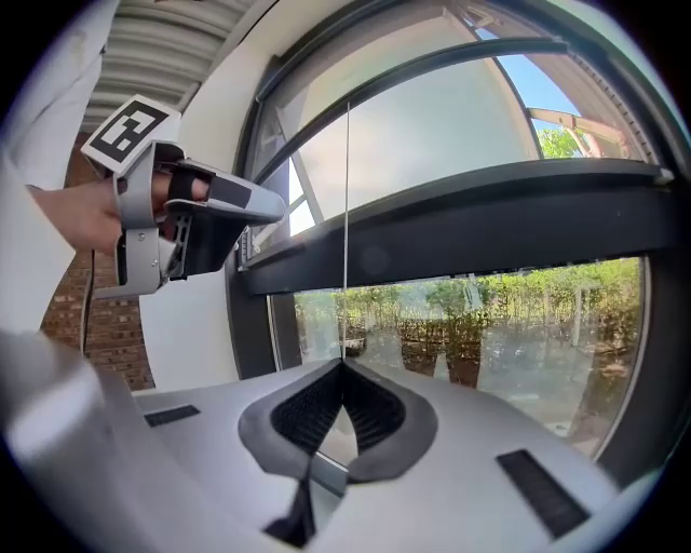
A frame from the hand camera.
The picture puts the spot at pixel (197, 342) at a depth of 34.0 cm.
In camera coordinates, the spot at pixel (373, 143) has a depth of 44.4 cm.
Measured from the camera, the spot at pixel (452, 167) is 36.4 cm away.
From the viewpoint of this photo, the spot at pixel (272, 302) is 50.3 cm away.
